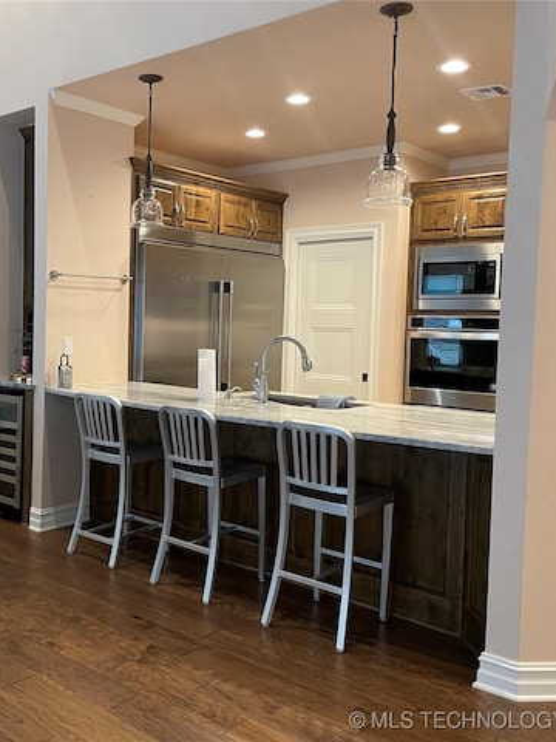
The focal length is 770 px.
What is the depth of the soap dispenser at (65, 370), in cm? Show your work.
Edge pixels: (65, 353), (65, 389)
Actual span ≈ 21.9 cm
Apparent span = 389 − 353 = 36 px
Distance = focal length × actual span / apparent span = 770 × 21.9 / 36 = 468.4 cm
